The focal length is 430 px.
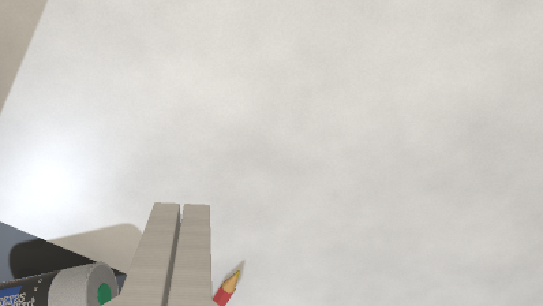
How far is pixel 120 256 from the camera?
226mm

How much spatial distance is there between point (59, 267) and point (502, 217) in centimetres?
23.1

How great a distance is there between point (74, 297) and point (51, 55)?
0.381ft

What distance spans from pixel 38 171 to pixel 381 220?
0.165 m

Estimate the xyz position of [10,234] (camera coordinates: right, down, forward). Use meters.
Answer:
(-0.136, 0.042, 0.216)

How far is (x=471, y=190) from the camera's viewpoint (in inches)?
8.30

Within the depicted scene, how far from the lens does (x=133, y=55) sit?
0.161m

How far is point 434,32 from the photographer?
0.535ft

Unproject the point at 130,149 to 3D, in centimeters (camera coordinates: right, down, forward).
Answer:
(-6.3, -0.2, 18.7)

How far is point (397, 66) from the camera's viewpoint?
0.170m

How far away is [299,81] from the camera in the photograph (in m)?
0.172

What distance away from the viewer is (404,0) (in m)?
0.155

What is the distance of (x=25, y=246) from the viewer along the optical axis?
0.222 m
